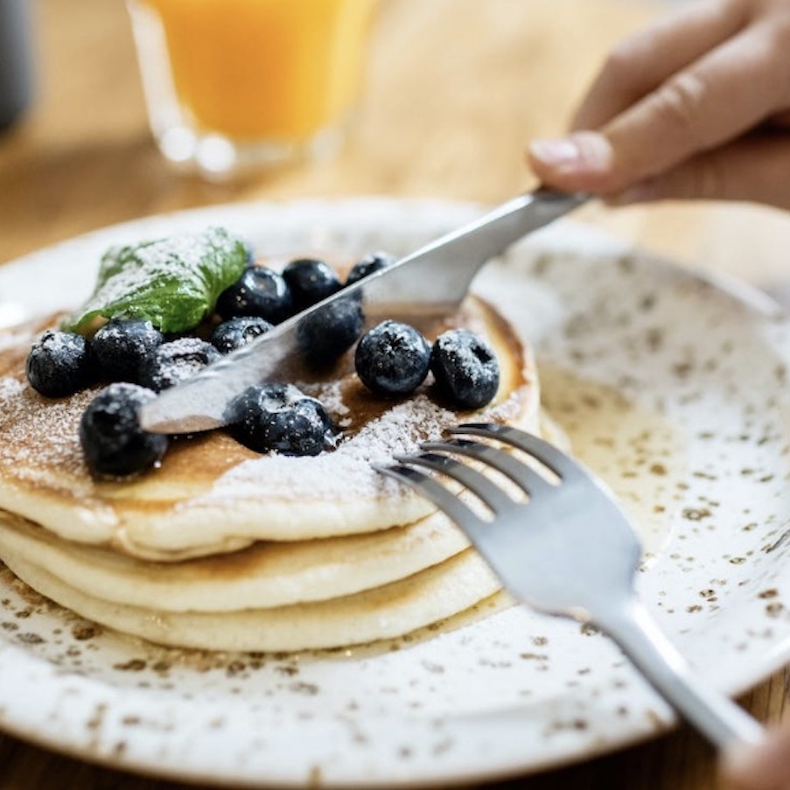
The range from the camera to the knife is 369 millimetres.
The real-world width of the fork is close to 24 millimetres.
